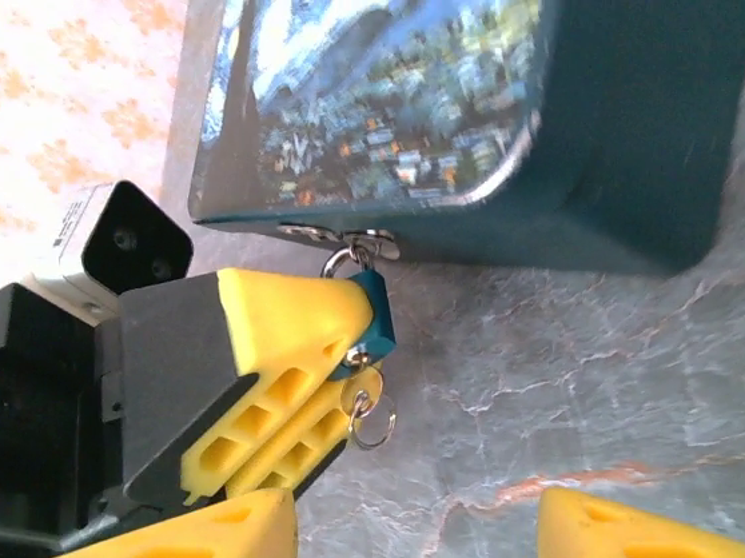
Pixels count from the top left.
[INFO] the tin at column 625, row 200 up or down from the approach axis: up
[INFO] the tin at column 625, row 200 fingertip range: 0.07 m
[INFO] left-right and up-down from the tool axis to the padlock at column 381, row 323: left 0.01 m; up 0.01 m
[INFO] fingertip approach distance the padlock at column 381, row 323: 0.06 m
